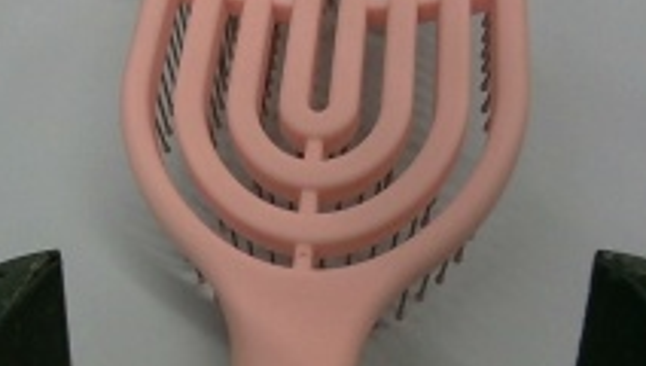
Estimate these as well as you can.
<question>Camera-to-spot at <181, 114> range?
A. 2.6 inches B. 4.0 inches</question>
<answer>B. 4.0 inches</answer>
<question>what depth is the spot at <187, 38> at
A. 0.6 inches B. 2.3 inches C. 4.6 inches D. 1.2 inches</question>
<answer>C. 4.6 inches</answer>
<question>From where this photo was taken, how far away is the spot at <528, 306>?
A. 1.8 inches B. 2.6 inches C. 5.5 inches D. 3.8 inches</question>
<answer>C. 5.5 inches</answer>
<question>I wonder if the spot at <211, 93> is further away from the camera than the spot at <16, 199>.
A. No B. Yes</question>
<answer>A. No</answer>
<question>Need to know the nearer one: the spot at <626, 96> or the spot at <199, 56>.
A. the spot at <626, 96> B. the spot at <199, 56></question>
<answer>B. the spot at <199, 56></answer>
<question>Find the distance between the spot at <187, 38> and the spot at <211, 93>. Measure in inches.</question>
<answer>0.5 inches</answer>
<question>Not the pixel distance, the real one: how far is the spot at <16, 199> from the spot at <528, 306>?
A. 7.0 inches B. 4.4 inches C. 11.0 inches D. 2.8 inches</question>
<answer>B. 4.4 inches</answer>
